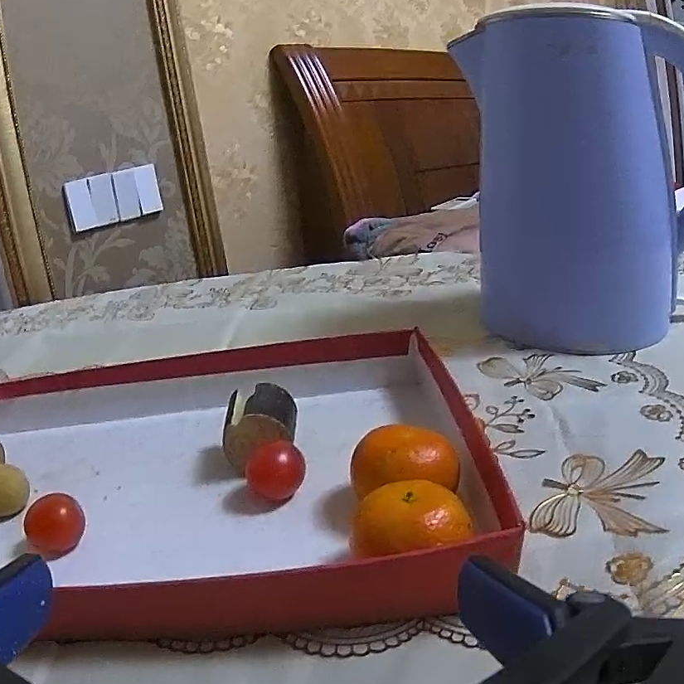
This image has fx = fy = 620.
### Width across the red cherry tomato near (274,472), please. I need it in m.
0.024 meters

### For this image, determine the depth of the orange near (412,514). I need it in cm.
19.9 centimeters

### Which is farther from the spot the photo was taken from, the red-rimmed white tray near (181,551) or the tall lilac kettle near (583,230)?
the tall lilac kettle

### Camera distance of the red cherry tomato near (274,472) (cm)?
26.5 centimeters

